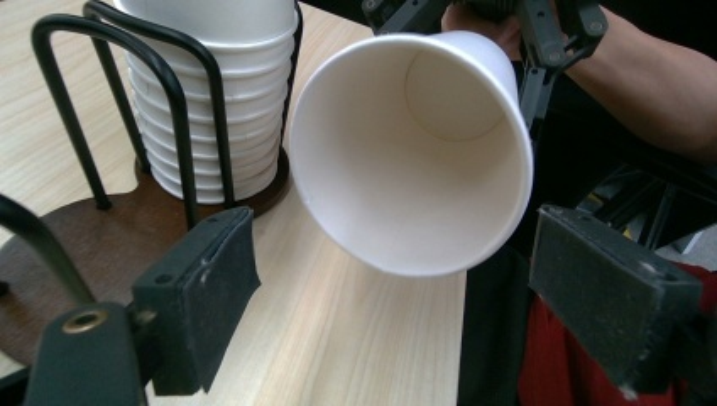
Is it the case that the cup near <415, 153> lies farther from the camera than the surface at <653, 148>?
nope
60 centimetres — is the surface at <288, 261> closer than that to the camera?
yep
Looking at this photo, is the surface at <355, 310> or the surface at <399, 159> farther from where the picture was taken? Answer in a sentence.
The surface at <355, 310> is more distant.
